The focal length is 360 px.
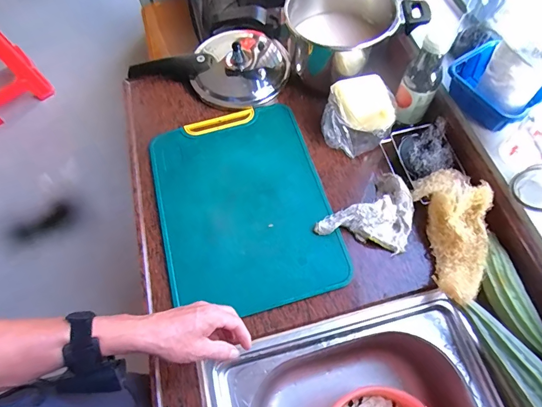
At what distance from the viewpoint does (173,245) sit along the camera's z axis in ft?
2.132

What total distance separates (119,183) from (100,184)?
0.098 m

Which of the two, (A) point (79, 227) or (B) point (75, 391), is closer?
(B) point (75, 391)

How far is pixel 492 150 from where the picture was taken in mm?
613

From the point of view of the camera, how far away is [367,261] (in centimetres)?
60.7

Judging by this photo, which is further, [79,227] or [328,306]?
[79,227]

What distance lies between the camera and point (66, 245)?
2.032m

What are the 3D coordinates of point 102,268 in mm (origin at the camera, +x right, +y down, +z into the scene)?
(-992, 381, 2131)

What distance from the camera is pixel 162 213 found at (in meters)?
0.678

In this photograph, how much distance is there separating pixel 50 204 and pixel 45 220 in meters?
0.104

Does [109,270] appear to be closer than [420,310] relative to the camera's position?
No

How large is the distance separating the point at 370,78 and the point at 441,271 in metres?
0.359

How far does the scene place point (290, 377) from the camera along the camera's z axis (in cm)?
70.7

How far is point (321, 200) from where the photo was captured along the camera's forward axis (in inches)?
25.72

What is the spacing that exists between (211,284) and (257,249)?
96mm

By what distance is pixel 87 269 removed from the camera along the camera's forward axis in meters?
2.114

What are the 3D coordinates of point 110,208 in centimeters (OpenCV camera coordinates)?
(-89.3, 2.7, 201.3)

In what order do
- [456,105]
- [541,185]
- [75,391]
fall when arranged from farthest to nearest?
[456,105]
[541,185]
[75,391]

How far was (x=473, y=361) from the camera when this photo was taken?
1.807 feet

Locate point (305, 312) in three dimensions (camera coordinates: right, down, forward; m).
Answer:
(0.056, 0.175, 0.578)

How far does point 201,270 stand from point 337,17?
58.7 centimetres

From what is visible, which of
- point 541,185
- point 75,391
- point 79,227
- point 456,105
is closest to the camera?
point 75,391

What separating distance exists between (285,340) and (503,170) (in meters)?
0.456
